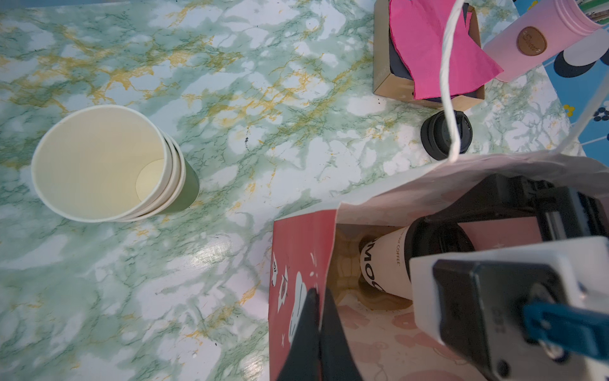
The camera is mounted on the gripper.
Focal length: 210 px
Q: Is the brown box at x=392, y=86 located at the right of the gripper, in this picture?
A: Yes.
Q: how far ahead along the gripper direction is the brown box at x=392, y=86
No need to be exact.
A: Around 35 cm forward.
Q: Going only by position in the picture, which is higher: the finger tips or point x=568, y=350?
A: The finger tips are higher in the picture.
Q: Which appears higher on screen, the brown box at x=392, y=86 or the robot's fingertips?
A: In the photo, the brown box at x=392, y=86 appears higher than the robot's fingertips.
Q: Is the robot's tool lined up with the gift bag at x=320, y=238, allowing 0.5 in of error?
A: No.
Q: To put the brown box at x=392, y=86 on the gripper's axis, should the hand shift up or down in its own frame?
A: Move the gripper up.
